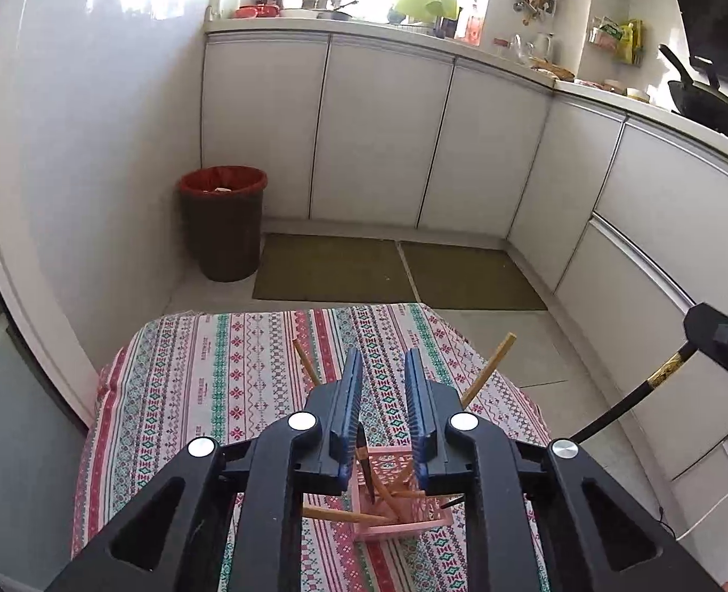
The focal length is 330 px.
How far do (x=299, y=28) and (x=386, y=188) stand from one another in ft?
2.043

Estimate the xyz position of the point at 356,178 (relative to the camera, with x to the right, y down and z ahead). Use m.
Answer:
(-0.029, -0.395, 1.066)

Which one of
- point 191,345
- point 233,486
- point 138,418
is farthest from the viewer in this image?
point 191,345

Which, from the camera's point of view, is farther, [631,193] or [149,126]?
[631,193]

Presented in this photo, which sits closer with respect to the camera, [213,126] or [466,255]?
[213,126]

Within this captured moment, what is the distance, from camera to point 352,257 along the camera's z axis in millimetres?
1141

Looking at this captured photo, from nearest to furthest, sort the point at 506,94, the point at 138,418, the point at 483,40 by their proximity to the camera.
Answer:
1. the point at 138,418
2. the point at 506,94
3. the point at 483,40

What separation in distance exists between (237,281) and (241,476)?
0.970 meters

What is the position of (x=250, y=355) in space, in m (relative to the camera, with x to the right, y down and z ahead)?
(-0.157, 0.083, 0.431)

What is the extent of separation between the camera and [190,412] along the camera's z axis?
1.148ft

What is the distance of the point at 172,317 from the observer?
462mm

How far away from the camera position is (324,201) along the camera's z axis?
111.3cm

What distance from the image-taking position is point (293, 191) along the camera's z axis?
1074 millimetres

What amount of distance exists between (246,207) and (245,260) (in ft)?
0.608

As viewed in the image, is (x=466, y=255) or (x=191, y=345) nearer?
(x=191, y=345)

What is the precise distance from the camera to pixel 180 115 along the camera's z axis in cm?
71.3

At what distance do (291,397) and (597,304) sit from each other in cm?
85.4

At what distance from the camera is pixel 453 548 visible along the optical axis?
0.855 feet

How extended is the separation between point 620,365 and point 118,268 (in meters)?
1.228

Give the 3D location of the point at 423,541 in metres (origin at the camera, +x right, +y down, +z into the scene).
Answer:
(0.057, 0.257, 0.269)

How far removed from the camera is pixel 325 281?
1018 millimetres

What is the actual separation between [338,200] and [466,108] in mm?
544

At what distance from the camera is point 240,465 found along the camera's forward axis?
0.232 feet
